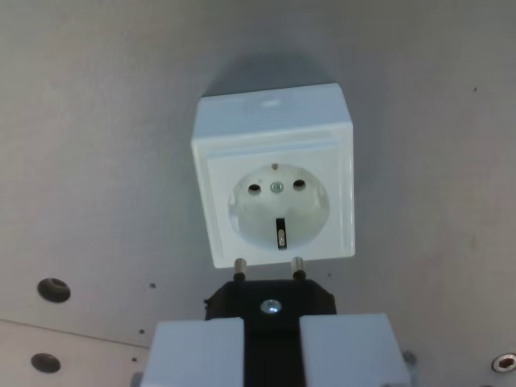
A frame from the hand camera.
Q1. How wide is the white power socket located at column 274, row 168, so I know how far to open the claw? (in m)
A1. 0.059 meters

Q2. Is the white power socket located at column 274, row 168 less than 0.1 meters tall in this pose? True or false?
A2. true

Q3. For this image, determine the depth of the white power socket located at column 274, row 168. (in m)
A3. 0.187 meters

